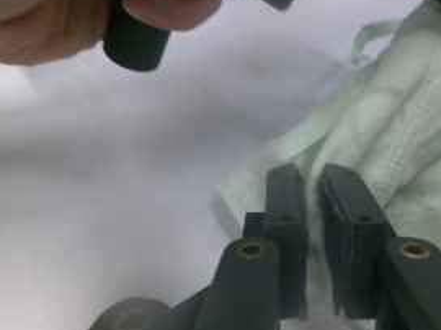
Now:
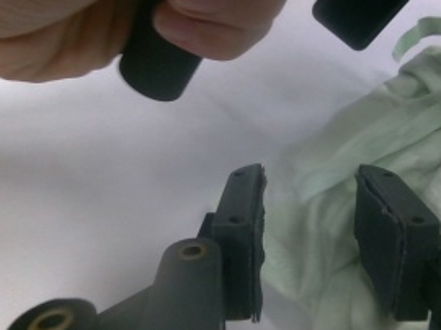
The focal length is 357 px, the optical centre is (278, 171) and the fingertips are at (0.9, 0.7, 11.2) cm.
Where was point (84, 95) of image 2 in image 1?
[77, 90]
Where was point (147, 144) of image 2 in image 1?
[138, 130]
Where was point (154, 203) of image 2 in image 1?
[150, 185]
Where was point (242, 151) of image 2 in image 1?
[227, 130]
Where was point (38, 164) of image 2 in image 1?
[41, 154]
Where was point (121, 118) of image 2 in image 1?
[113, 108]
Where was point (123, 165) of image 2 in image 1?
[118, 151]
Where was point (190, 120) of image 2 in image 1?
[174, 104]
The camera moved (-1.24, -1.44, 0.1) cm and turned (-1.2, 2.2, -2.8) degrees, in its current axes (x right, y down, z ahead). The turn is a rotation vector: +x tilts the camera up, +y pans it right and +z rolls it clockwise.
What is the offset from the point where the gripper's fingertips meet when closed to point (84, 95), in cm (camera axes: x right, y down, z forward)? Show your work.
Same point in image 1: (77, 90)
Lens distortion: small
Without the rotation = (77, 90) rotated by (1.2, -2.2, 2.8) degrees = (62, 70)
Shift in y = 70 - 95 = -25 px
Pixels from centre = 70 - 171 = -101 px
Depth = (focal length * move down - pixels from centre * move ahead) / shift = (357 * (-1.44) - (-101) * 0.1) / (-25) = (-514.08 - (-10.1)) / (-25) = -503.98 / (-25) = 20.2 cm
Right of the camera = (x - centre x) * depth / focal length = (84 - 278) * 20.2 / 357 = -11.0 cm
Down from the camera = (y - centre y) * depth / focal length = (95 - 171) * 20.2 / 357 = -4.3 cm
Offset = (right, down, depth) - fingertips = (-11.0, -4.3, 20.2) - (0.9, 0.7, 11.2) = (-11.9, -5.0, 9.0) cm
Between the fingers? no
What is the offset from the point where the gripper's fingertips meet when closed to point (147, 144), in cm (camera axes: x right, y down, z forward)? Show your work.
Same point in image 1: (138, 130)
Lens distortion: small
Without the rotation = (138, 130) rotated by (1.2, -2.2, 2.8) degrees = (124, 114)
Shift in y = 114 - 144 = -30 px
Pixels from centre = 114 - 171 = -57 px
Depth = (focal length * move down - pixels from centre * move ahead) / shift = (357 * (-1.44) - (-57) * 0.1) / (-30) = (-514.08 - (-5.7)) / (-30) = -508.38 / (-30) = 16.9 cm
Right of the camera = (x - centre x) * depth / focal length = (147 - 278) * 16.9 / 357 = -6.2 cm
Down from the camera = (y - centre y) * depth / focal length = (144 - 171) * 16.9 / 357 = -1.3 cm
Offset = (right, down, depth) - fingertips = (-6.2, -1.3, 16.9) - (0.9, 0.7, 11.2) = (-7.1, -2.0, 5.7) cm
Between the fingers? no
